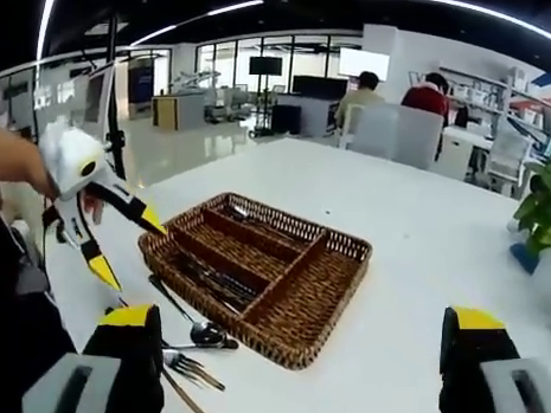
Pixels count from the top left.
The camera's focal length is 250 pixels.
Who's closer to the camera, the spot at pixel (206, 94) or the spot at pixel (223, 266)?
The spot at pixel (223, 266).
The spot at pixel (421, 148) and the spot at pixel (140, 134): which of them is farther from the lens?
The spot at pixel (140, 134).
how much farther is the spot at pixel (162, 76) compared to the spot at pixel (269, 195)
497 cm.
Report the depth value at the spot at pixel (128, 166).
312 cm.
